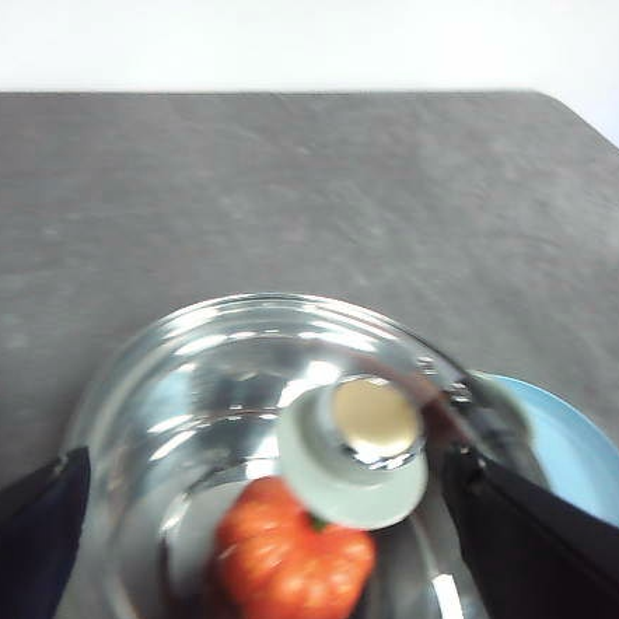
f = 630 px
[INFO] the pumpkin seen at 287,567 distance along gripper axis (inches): 5
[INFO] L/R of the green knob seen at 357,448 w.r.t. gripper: right
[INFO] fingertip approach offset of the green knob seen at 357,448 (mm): 104
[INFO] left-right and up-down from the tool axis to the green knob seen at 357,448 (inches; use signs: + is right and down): (1, 2)
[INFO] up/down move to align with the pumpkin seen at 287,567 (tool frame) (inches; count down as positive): 5
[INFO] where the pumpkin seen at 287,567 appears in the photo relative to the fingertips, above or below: below
